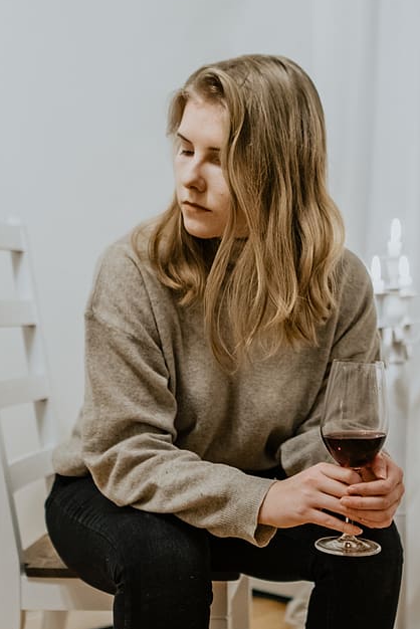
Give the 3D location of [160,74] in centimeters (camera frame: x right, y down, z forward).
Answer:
(-12, -57, 272)

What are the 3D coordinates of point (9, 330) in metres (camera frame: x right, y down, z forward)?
(-0.42, 0.03, 2.37)

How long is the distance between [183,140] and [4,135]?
3.25ft

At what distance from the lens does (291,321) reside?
1.49 metres

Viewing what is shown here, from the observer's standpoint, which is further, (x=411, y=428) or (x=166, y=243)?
(x=411, y=428)

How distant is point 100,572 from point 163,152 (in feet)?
5.06

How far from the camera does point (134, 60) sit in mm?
2660

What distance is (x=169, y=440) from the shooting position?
4.59ft

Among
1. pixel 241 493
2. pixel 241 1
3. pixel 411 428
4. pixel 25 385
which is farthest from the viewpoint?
pixel 241 1

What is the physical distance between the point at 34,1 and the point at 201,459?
53.0 inches

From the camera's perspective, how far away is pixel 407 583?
2.25 meters

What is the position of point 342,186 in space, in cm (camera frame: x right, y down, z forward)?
(31, -30, 261)

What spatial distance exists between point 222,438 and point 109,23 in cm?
138

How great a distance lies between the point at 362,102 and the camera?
256 centimetres

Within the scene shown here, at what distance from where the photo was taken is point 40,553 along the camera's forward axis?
63.4 inches

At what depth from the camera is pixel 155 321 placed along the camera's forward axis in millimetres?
1459

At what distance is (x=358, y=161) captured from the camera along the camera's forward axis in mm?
2561

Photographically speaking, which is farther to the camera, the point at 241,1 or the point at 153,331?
the point at 241,1

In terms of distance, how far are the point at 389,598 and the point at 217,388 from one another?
1.17 ft

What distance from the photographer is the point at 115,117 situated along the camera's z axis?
8.59 ft

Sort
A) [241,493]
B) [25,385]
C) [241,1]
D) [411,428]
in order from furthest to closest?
1. [241,1]
2. [411,428]
3. [25,385]
4. [241,493]

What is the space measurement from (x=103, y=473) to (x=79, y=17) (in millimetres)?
1443
